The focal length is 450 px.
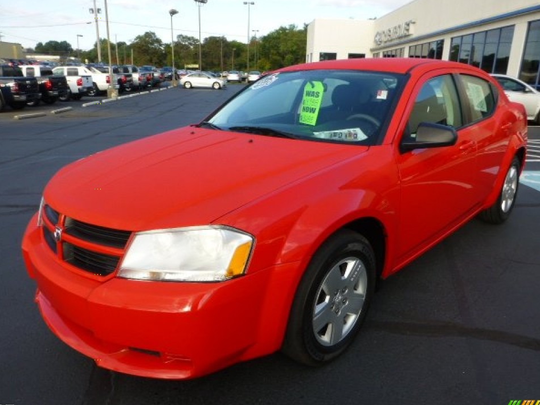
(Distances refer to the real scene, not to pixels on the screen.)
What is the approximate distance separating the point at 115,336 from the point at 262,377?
0.85 metres

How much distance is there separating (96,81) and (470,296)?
29628 mm

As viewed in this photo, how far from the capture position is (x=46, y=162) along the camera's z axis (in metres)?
8.11

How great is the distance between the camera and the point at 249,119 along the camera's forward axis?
3.46 m

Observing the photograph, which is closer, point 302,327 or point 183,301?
point 183,301

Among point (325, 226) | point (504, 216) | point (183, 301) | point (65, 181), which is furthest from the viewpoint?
point (504, 216)

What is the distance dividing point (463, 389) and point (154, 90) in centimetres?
3780

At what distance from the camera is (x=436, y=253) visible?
405cm

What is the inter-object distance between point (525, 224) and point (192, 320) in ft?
14.1

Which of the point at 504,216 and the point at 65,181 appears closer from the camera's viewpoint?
the point at 65,181

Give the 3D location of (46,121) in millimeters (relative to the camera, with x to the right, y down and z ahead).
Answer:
(-7479, -2725, 15205)

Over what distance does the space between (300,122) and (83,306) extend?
6.15 feet

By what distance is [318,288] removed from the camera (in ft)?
7.37

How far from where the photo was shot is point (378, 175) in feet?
8.47

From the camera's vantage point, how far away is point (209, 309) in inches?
72.6

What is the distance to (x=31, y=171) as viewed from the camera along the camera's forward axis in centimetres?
740

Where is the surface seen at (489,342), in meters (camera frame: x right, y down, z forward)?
(1.34, 0.85, 2.74)

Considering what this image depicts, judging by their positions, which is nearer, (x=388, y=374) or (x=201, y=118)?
(x=388, y=374)

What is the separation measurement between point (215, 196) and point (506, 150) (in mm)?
3406

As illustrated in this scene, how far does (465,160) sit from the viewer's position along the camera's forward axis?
3.49 metres

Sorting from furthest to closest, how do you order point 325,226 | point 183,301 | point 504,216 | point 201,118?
point 201,118 > point 504,216 > point 325,226 > point 183,301

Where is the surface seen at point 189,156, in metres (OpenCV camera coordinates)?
(-0.49, -0.28, 2.76)

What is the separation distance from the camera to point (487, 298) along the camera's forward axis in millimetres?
3265
